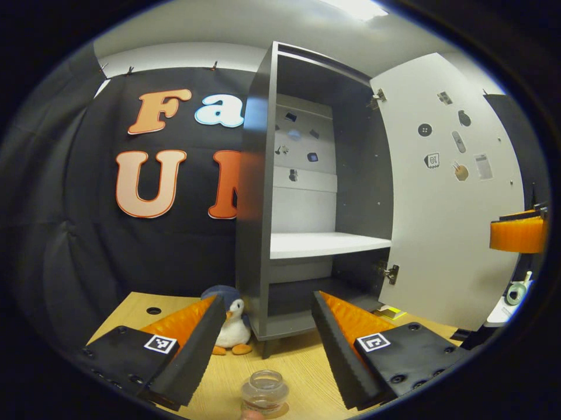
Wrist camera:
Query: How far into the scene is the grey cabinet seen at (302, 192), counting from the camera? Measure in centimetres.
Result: Around 64.1 centimetres.
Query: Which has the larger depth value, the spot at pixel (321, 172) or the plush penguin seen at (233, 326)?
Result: It would be the spot at pixel (321, 172).
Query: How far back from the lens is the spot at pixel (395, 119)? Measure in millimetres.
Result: Maybe 393 millimetres.
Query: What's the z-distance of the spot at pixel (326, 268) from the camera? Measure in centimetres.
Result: I'd say 63.3 centimetres.
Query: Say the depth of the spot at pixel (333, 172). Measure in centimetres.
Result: The spot at pixel (333, 172) sits about 69.2 centimetres away.
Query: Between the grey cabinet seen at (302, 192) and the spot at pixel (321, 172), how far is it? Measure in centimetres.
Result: Approximately 11.9 centimetres.
